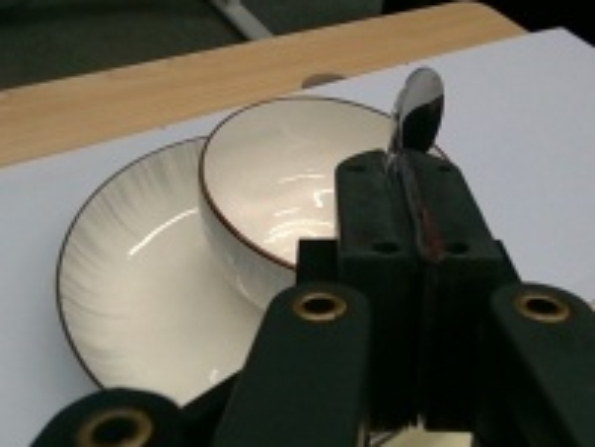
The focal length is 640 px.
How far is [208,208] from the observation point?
0.806 ft

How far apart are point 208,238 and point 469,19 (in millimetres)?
441

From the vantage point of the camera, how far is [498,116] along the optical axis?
0.447 metres

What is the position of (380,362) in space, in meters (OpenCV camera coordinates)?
(0.011, 0.018, 0.083)

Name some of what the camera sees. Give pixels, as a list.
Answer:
- shiny metal spoon [421,111]

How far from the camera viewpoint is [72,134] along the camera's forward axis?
407 mm

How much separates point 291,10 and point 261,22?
0.144 meters

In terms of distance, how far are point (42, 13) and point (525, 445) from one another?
190.1 cm

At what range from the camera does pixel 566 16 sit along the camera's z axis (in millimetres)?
992

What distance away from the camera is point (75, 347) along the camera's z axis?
247mm

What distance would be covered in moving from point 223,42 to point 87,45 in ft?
1.159

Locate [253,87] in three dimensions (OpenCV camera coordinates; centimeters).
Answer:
(-3.2, -10.1, 47.1)

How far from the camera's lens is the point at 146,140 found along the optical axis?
382 millimetres

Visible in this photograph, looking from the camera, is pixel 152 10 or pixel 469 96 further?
pixel 152 10

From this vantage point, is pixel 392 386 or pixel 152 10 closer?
pixel 392 386

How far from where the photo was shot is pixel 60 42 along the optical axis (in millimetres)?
1638

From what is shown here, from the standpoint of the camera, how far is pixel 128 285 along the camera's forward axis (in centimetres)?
29.5

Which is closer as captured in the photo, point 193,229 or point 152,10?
point 193,229
